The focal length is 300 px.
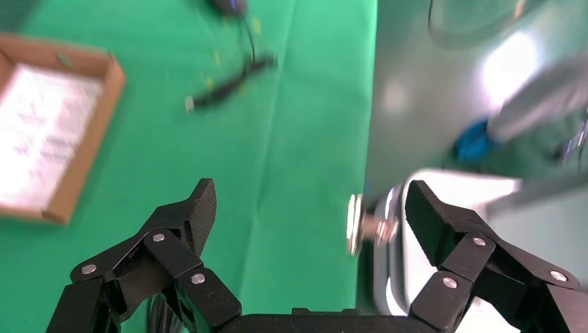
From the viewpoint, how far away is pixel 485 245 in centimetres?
10.2

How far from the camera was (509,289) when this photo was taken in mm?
97

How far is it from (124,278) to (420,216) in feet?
0.41

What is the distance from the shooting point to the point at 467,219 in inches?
4.81

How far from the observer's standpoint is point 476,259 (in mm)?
96

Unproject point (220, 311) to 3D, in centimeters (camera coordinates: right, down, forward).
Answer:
(-1.9, 3.6, 7.6)

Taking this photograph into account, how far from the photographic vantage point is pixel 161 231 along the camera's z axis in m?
0.11

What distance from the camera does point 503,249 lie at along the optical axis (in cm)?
10.3

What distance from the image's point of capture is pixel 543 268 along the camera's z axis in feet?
0.31

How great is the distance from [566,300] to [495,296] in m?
0.02

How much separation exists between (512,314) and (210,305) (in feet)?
0.32

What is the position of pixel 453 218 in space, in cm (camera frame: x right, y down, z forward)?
(6.4, 2.0, 12.1)

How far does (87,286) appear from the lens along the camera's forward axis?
0.281ft

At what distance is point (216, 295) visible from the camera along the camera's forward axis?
0.266ft

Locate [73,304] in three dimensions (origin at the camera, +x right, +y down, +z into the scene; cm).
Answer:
(-5.9, 3.6, 7.9)
